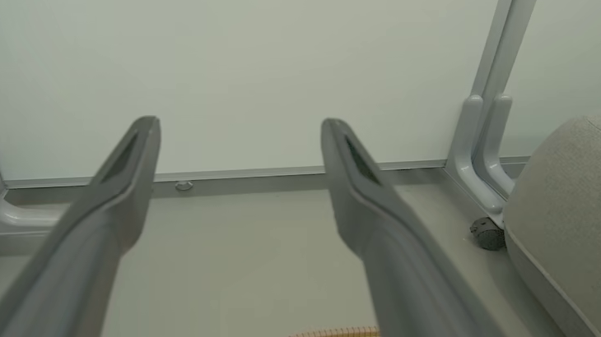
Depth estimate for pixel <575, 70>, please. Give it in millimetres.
Around 908 millimetres.
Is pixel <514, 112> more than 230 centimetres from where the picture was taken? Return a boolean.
False
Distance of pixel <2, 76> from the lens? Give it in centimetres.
Around 59.9 centimetres.
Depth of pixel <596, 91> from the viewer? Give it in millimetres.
Around 957 millimetres.
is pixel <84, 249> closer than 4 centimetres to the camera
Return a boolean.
False
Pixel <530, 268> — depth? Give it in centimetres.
Around 70.0 centimetres.
